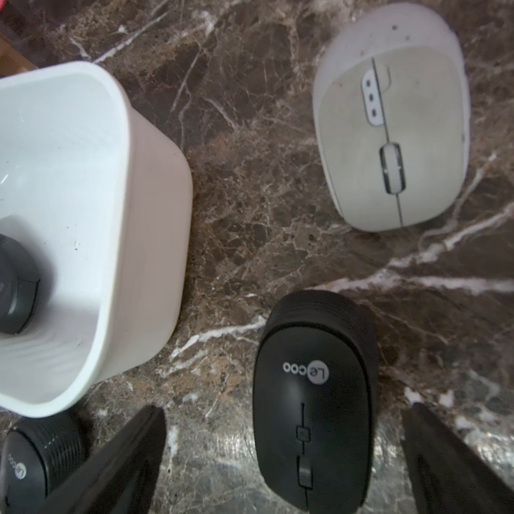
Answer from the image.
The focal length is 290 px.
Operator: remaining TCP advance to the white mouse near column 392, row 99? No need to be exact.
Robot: Close to 7 centimetres.
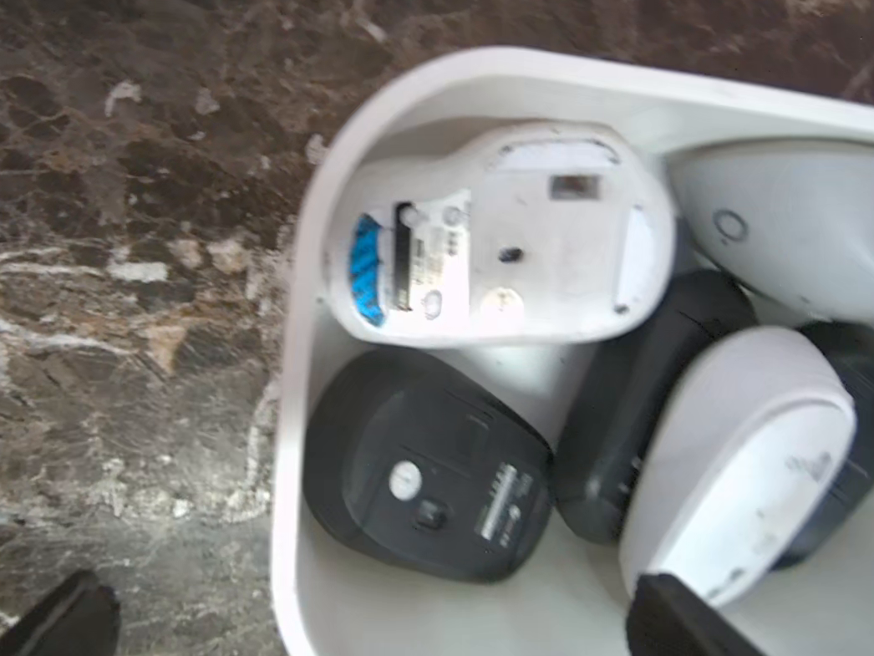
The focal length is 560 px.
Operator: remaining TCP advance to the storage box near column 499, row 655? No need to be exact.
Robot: Close to 4 centimetres.
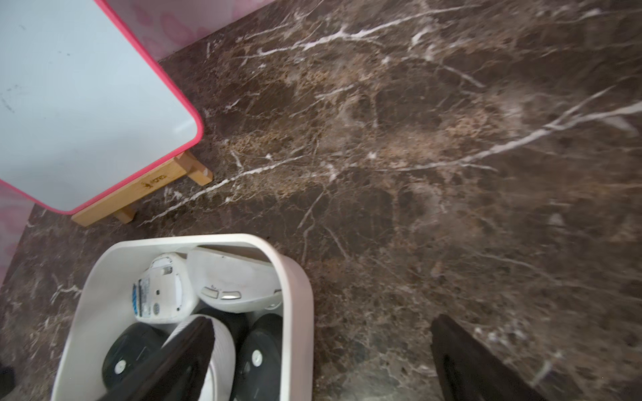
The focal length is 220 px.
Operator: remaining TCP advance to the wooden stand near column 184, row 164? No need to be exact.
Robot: Close to 18 centimetres.
